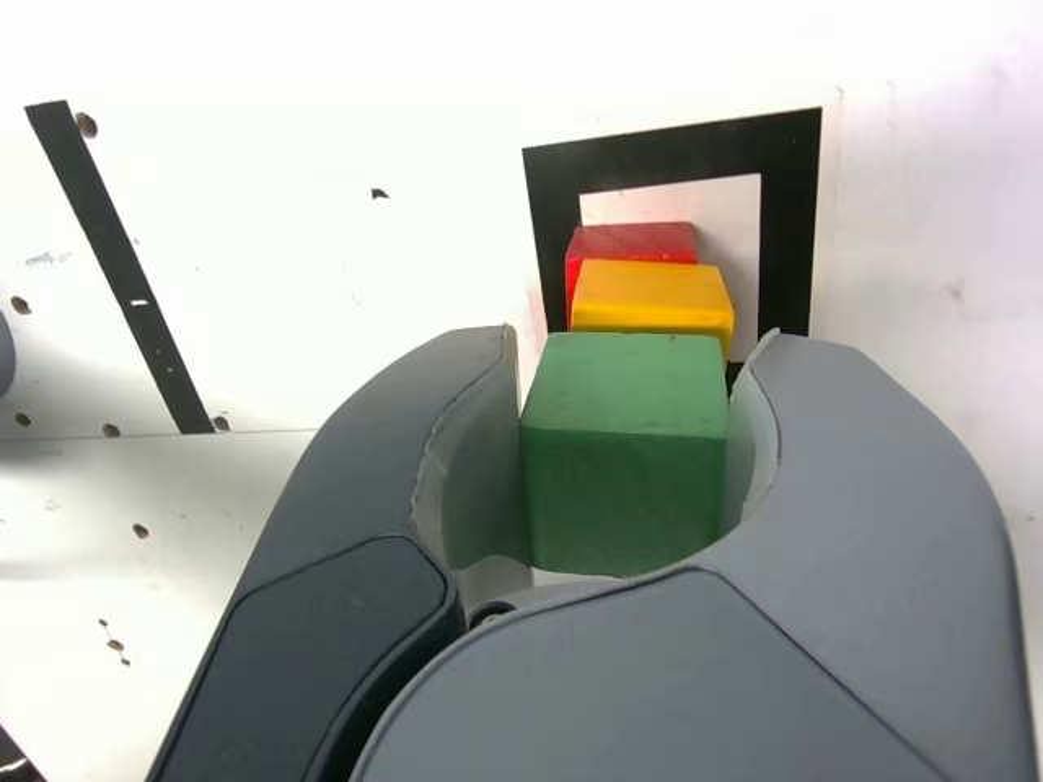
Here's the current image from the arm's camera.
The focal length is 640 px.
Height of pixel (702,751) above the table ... 20.1 cm.
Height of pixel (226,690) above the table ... 19.7 cm.
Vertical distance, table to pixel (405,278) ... 0.0 cm.
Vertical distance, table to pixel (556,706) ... 19.8 cm.
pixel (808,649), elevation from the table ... 19.1 cm.
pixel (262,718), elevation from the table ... 20.0 cm.
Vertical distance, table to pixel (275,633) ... 19.1 cm.
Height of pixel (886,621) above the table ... 18.7 cm.
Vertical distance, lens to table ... 23.2 cm.
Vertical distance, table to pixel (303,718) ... 19.9 cm.
